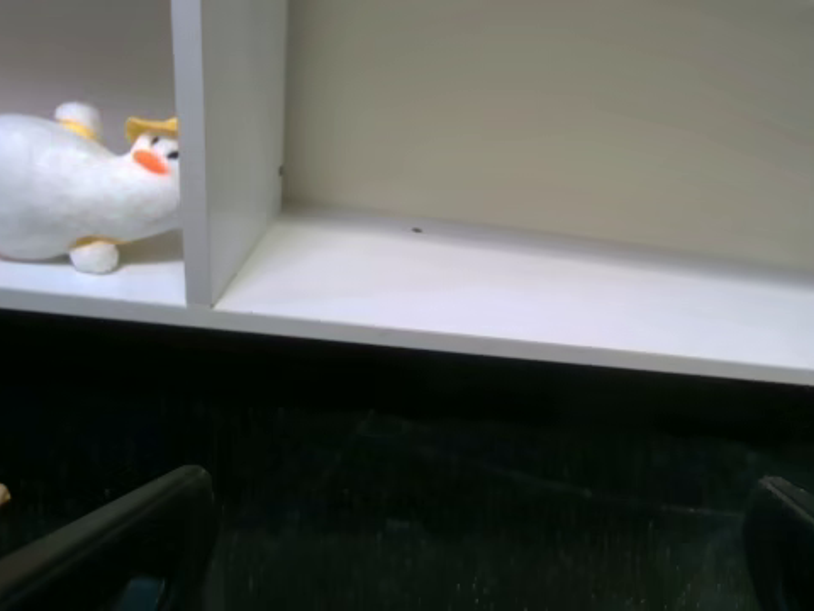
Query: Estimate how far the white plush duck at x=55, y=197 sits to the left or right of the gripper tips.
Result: 21.8cm left.
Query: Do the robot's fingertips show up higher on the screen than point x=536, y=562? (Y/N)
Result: Y.
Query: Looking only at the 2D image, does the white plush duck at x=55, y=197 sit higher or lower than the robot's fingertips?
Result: Higher.
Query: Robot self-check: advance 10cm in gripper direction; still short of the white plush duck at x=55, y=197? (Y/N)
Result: Y
